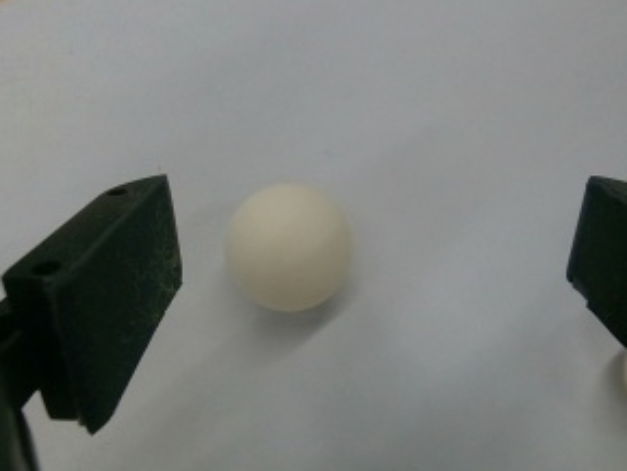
Who's closer to the camera, the point at (428, 192) or the point at (335, 383)?
=> The nearer one is the point at (335, 383).
Depth to the point at (246, 122), please. Measure in millimeters.
=> About 188 mm from the camera.
Distance of the point at (246, 122) relative to the point at (137, 207)? Measure in millimeters.
=> Somewhere around 111 mm.
Does the gap between the lens and the point at (159, 153) exceed 80 mm? Yes or no?
=> Yes.
How distant is the point at (335, 383) from the point at (428, 192)? Measure in millimeters.
=> It's about 79 mm.
Could you estimate how far the point at (137, 207) is from the camera? Measure in millimeters.
=> I'd estimate 85 mm.
Looking at this photo, what's the depth of the point at (61, 155)? Measure in millimeters.
=> Maybe 183 mm.
